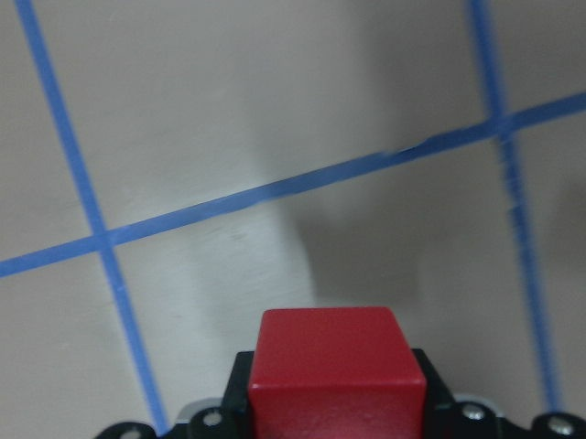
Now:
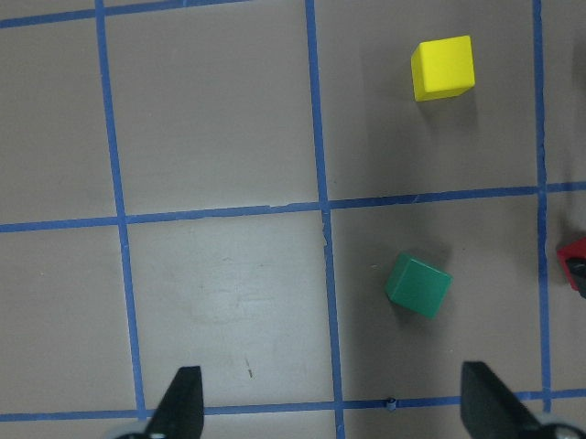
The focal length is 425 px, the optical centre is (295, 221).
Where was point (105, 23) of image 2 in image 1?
out of view
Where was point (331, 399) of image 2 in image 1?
out of view
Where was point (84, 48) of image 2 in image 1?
out of view
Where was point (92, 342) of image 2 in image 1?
out of view
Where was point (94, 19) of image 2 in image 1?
out of view
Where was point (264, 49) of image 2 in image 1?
out of view
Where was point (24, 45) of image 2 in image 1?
out of view
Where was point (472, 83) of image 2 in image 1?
out of view
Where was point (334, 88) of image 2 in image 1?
out of view
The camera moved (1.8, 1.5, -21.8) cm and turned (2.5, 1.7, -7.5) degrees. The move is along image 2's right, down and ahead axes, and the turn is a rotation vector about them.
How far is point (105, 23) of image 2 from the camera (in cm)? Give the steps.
In image 1: out of view, so can't triangulate
Estimated depth ≈ 48.2 cm
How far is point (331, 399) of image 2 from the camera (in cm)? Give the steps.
In image 1: out of view, so can't triangulate
Estimated depth ≈ 50.4 cm
